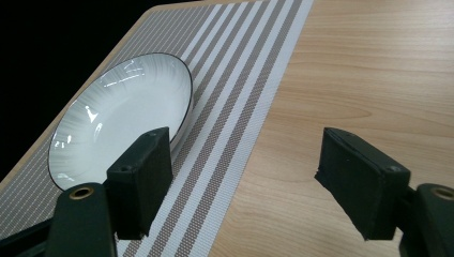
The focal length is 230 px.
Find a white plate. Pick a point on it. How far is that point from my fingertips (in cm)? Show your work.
Where the fingertips would meet: at (245, 141), depth ≈ 11.2 cm
White plate: at (120, 118), depth ≈ 28.9 cm
Forward = object depth - fingertip depth = 28.9 - 11.2 = 17.7 cm
Right of the fingertips ≈ -14.1 cm
Down from the fingertips ≈ -1.9 cm
Distance = √(forward² + right² + down²) = √(17.7² + (-14.1)² + (-1.9)²) = 22.7 cm
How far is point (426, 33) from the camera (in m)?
0.206
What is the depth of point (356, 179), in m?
0.076
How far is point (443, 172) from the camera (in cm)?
14.7
